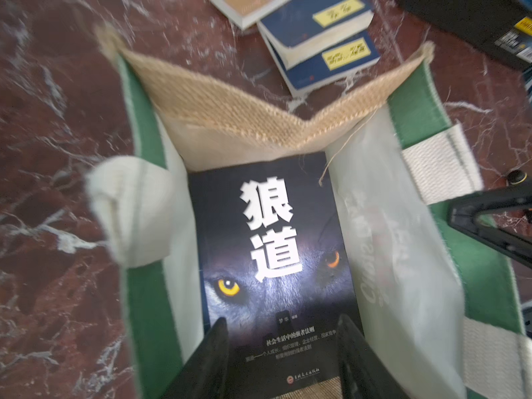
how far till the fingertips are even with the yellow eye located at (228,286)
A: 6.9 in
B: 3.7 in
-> B
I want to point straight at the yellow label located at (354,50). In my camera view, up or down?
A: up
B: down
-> A
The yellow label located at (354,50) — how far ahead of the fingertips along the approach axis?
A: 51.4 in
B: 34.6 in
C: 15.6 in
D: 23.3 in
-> C
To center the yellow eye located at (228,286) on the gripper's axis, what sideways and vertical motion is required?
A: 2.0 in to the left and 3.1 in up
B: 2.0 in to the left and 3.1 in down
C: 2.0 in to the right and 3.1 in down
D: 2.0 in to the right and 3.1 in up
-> B
